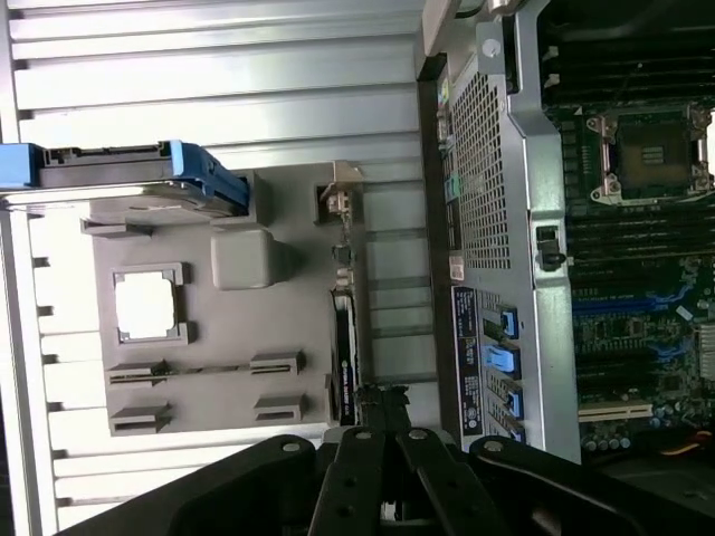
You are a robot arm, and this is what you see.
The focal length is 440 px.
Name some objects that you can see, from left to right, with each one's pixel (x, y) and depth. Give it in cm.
silver computer case: [504, 152], 21.5 cm
green motherboard: [640, 193], 34.3 cm
computer processor: [648, 156], 34.2 cm

